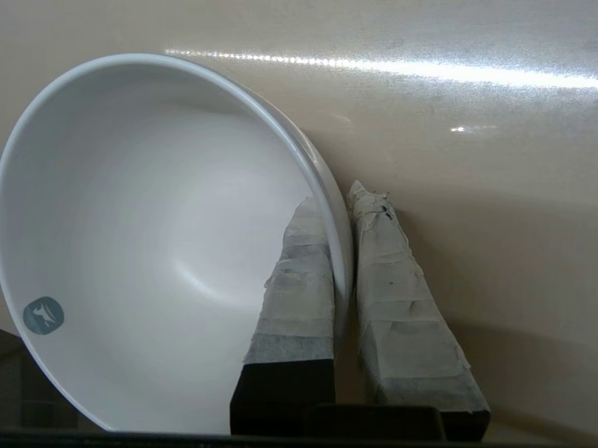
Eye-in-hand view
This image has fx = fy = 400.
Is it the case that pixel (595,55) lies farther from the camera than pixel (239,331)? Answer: no
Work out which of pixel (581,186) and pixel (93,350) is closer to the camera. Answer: pixel (581,186)
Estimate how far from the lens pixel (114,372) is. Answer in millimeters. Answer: 149 millimetres
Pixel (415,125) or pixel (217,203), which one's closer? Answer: pixel (415,125)
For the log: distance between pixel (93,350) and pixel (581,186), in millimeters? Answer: 170 millimetres
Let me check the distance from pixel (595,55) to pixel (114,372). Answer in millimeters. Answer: 184 millimetres
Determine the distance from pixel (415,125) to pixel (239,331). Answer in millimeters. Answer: 104 millimetres
